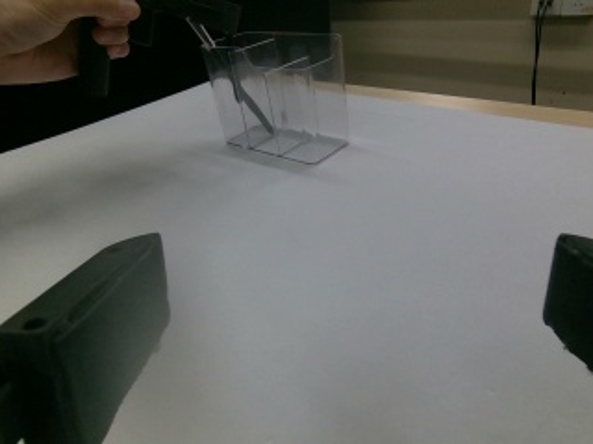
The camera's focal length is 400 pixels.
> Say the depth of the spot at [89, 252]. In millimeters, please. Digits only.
299
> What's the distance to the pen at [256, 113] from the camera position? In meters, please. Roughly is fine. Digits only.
0.37
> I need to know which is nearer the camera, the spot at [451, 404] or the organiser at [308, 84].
spot at [451, 404]
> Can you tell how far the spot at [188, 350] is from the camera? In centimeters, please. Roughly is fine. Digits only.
21
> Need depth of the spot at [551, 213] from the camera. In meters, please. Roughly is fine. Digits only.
0.25
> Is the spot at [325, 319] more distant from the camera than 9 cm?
yes
